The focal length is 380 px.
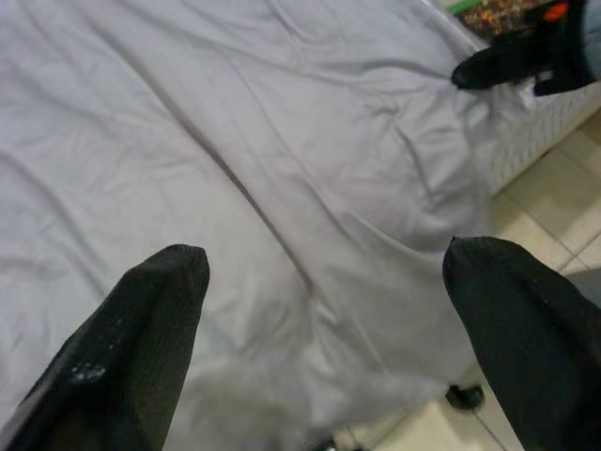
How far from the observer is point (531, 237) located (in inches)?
32.05

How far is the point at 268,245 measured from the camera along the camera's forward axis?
0.26m

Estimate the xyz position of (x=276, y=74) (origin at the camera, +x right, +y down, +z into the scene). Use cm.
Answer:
(-2.3, -12.8, 31.9)

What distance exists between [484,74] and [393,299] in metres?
0.20

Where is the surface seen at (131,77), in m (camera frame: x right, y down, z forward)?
(-0.139, -0.121, 0.304)

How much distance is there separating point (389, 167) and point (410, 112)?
5.8 cm

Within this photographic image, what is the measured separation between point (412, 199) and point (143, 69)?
9.65 inches

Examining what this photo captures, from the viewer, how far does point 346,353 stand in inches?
12.01

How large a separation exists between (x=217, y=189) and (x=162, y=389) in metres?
0.21

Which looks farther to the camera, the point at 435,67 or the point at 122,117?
the point at 435,67

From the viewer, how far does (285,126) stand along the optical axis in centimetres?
30.1

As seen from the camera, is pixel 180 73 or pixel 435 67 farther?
pixel 435 67

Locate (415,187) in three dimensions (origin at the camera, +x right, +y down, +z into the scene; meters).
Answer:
(0.094, -0.033, 0.320)

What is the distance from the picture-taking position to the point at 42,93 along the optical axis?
31.2 cm

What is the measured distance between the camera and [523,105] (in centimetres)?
35.8

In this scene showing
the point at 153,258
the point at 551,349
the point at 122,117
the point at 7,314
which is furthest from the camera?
the point at 122,117

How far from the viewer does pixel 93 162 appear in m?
0.28

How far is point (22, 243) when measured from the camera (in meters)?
0.26

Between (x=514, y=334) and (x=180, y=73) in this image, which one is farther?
(x=180, y=73)

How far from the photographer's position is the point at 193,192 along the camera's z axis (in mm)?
269

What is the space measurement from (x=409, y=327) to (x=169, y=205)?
214 mm

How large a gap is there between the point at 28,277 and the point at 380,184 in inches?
10.38

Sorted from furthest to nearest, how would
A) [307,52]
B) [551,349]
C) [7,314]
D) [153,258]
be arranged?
[307,52]
[7,314]
[153,258]
[551,349]
